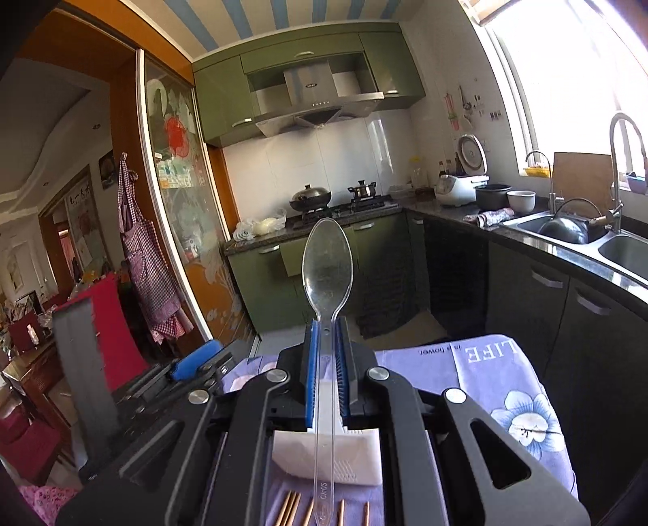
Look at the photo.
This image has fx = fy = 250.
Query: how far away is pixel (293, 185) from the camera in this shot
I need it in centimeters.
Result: 208.6 centimeters.
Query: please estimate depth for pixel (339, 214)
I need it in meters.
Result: 1.789 meters.
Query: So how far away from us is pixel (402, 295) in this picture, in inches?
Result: 72.7 inches.
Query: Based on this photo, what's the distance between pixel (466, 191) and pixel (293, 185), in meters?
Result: 1.424 meters.
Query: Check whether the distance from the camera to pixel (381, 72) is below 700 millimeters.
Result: No.
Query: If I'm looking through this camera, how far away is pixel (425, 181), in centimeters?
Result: 203.7 centimeters.
